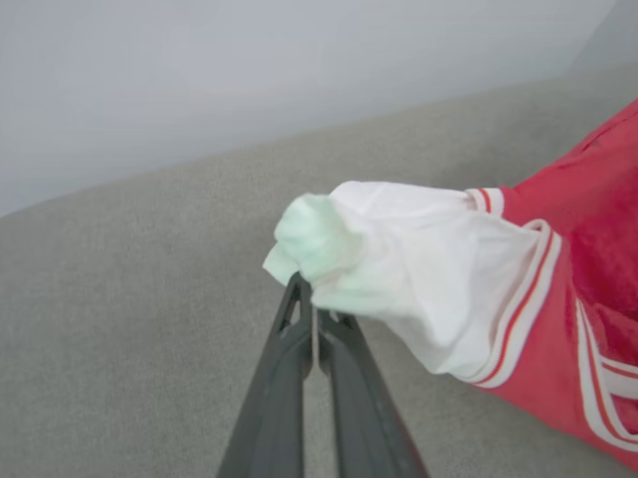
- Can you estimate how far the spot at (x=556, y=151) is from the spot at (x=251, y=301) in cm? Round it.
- Just about 34 centimeters.
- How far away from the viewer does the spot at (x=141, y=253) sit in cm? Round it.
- Estimated at 31 centimeters.
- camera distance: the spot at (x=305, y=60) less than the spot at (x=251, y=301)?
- No
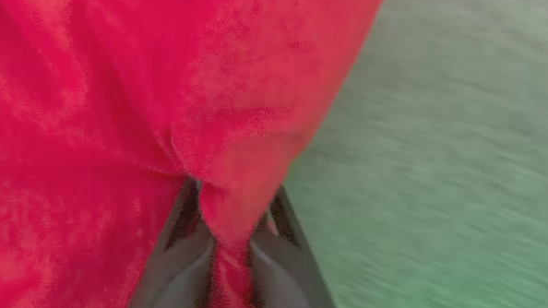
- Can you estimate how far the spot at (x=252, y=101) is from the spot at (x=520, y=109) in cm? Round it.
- Just about 6 centimeters.
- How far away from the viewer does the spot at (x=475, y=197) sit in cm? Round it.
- Estimated at 10 centimeters.
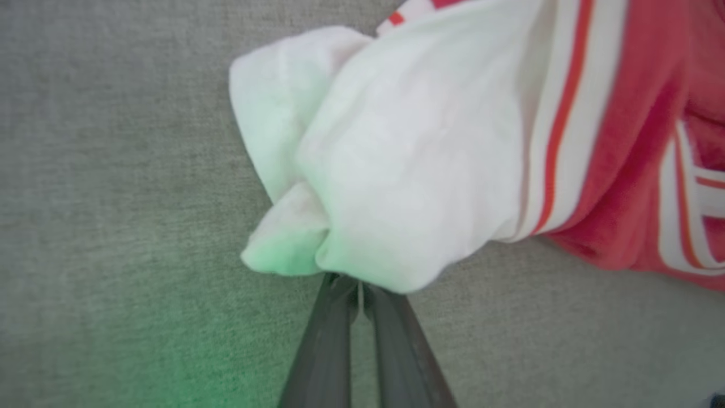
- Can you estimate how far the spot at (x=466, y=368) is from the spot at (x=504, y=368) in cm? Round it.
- Just about 2 centimeters.
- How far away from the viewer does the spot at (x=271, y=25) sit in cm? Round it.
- Estimated at 10 centimeters.
